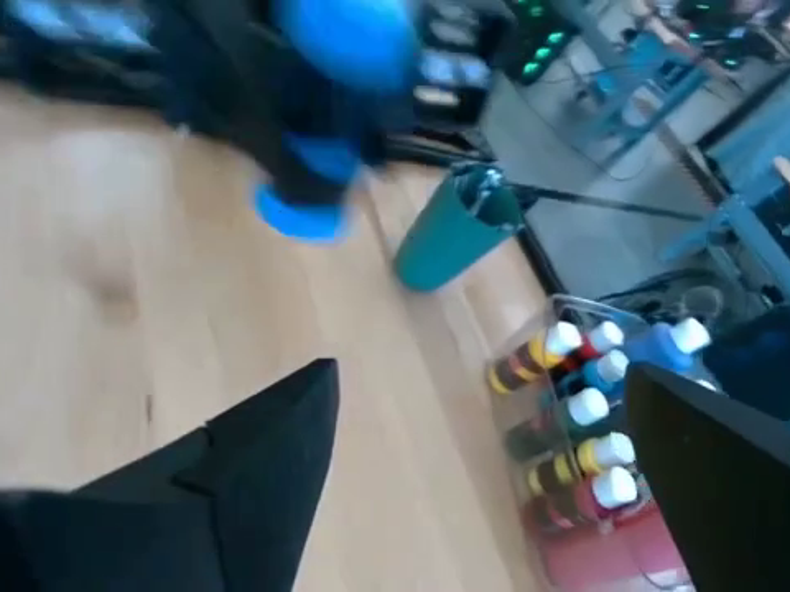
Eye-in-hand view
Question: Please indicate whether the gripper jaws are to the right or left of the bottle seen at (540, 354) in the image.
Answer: Left

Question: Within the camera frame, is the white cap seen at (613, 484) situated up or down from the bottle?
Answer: Down

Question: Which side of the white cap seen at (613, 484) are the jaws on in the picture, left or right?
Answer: Left

